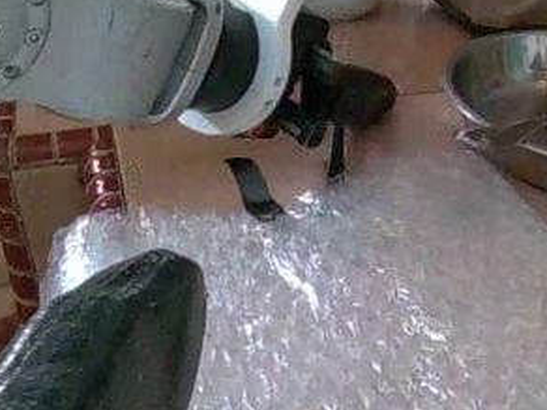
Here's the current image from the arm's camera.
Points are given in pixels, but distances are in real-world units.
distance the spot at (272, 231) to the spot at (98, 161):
0.119 meters
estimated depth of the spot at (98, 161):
0.369 meters
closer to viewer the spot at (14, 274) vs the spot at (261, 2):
the spot at (261, 2)
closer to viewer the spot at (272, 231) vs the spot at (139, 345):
the spot at (139, 345)
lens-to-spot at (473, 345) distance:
0.227 meters
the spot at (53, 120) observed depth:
0.404 meters
